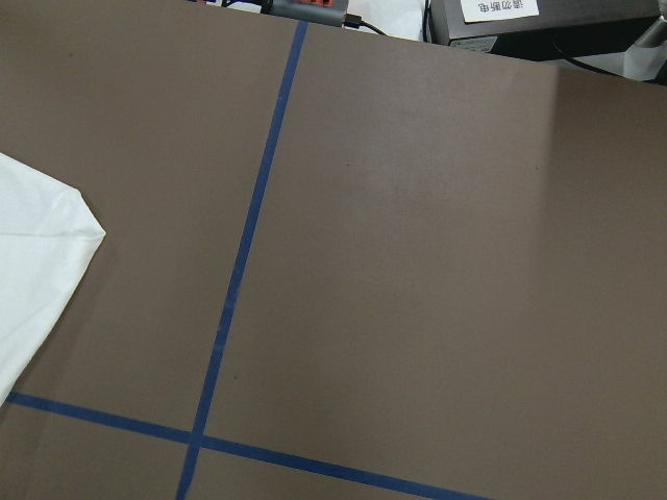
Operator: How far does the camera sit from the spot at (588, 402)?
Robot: 16.1 in
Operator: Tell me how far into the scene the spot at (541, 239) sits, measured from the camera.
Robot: 17.1 in
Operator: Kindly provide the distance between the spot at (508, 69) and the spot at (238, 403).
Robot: 15.6 in
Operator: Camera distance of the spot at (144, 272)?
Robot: 17.1 in
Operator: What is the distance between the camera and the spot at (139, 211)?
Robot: 17.5 in
